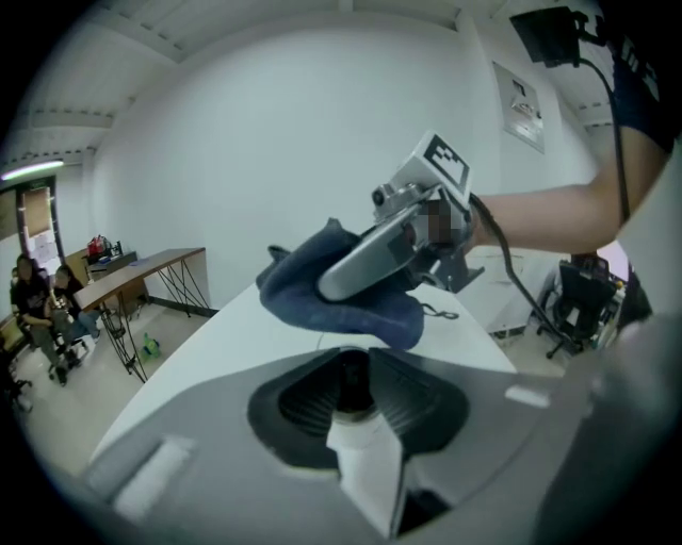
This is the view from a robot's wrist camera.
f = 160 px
Compute the depth of pixel column 447, row 252 in camera coordinates. (in centimeters)
13.7 cm
Which one's further back, pixel column 261, row 357 or the cloth at column 359, row 317?
pixel column 261, row 357
How far away does pixel column 216, row 269 sit from the point where this was shot, in centimeters?
108.1 cm
I want to know how far pixel column 237, row 190 is from the camera. (in centimeters)
88.2 cm
The cloth at column 359, row 317 and pixel column 261, row 357: distance, in centimeters?
20.6 cm
Which of these is closer to the viewer: pixel column 387, row 244 or pixel column 205, row 248?
pixel column 387, row 244
What is the depth value of pixel column 293, row 277, in centimeters?
10.9 cm
